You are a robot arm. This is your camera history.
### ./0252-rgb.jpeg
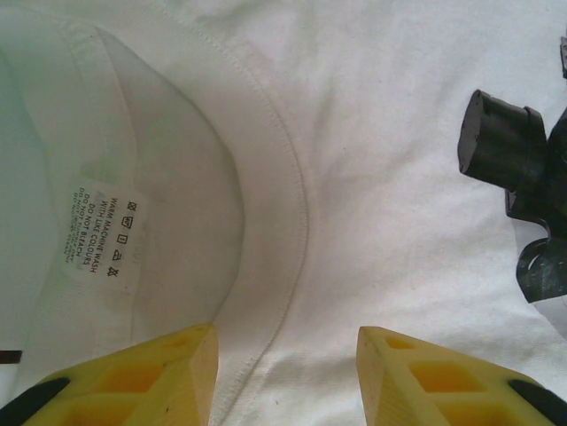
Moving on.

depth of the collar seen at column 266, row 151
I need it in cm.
12.7 cm

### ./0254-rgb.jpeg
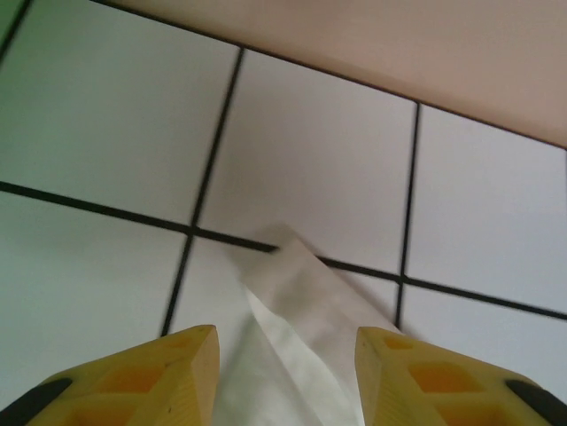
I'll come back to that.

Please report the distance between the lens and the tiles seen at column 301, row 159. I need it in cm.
17.0 cm

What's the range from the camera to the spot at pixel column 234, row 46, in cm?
17.6 cm

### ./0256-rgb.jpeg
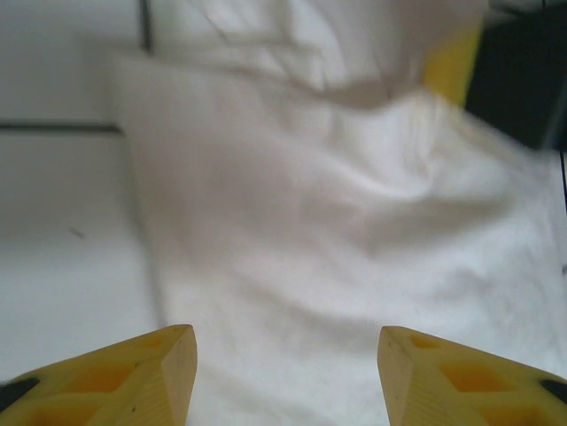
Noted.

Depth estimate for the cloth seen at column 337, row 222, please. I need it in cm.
19.1 cm

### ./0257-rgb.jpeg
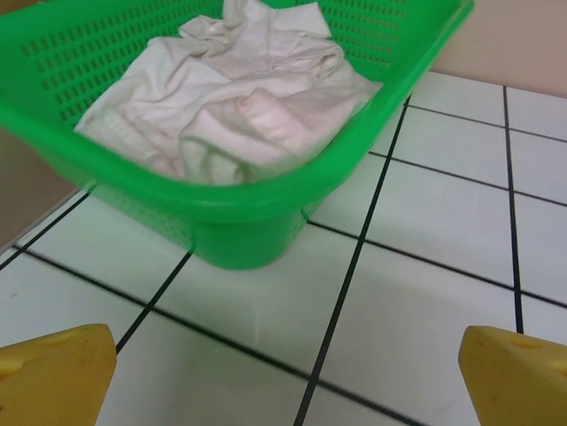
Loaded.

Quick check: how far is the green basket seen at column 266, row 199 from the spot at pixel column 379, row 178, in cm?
18.3 cm

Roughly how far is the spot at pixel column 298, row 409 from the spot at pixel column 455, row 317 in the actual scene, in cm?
10.4 cm

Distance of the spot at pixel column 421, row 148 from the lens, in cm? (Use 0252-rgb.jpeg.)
13.9 cm

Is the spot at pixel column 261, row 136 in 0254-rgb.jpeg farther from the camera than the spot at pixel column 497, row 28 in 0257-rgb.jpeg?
no

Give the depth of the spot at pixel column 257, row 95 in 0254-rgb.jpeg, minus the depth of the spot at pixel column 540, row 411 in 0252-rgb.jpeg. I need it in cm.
11.7 cm

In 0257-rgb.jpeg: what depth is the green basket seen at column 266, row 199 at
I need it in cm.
12.5 cm

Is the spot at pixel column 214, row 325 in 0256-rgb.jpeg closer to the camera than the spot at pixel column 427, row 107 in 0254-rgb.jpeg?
yes

